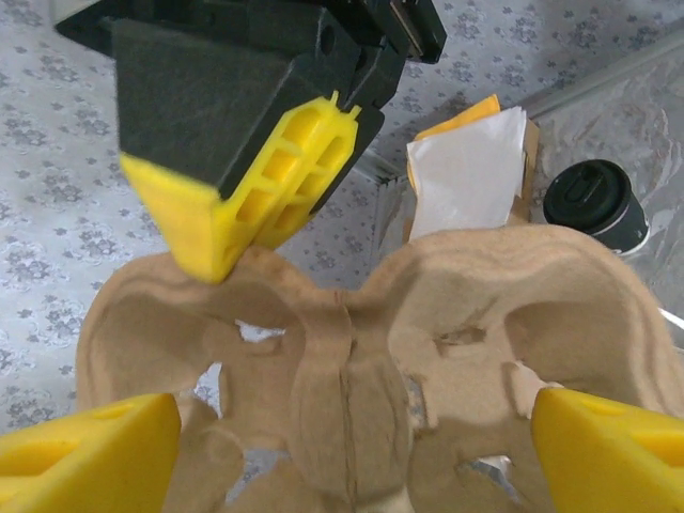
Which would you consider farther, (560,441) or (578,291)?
(578,291)

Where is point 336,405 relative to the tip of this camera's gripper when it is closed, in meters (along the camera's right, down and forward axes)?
(-0.004, 0.003, 0.014)

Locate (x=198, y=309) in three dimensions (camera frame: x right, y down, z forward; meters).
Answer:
(-0.048, 0.017, 0.136)

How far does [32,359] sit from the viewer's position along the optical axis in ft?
1.71

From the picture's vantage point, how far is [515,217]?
1.958ft

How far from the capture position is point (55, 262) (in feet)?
1.83

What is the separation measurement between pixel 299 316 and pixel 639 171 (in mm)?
575

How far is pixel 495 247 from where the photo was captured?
120 millimetres

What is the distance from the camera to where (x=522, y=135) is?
24.35 inches

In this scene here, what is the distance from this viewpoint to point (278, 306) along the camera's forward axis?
13.0 cm

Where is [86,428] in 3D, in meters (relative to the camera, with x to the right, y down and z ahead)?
(-0.046, 0.030, 0.073)

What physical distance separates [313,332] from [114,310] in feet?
0.25

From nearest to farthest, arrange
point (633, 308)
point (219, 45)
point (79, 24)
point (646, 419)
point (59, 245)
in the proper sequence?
point (646, 419)
point (219, 45)
point (633, 308)
point (79, 24)
point (59, 245)

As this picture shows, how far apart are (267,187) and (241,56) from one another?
0.103 feet

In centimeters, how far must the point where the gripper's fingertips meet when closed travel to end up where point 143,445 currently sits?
4.2

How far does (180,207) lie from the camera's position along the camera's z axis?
0.10 m

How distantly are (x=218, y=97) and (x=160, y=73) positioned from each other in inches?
0.77

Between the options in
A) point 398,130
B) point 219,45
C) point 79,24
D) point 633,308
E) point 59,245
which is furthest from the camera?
point 398,130

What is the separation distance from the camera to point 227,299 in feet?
0.43

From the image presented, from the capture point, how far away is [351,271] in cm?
88.8

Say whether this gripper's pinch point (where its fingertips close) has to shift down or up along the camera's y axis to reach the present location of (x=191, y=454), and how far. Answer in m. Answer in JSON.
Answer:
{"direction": "down", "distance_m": 0.039}

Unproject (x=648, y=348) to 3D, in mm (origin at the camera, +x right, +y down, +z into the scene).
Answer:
(89, 27, 122)

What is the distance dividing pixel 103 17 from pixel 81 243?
52.9 centimetres

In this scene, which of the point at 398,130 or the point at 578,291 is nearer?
the point at 578,291

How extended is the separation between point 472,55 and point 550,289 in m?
0.68

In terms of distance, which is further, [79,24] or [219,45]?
[79,24]

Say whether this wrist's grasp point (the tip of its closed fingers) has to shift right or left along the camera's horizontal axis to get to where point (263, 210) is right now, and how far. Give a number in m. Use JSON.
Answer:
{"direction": "left", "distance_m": 0.024}
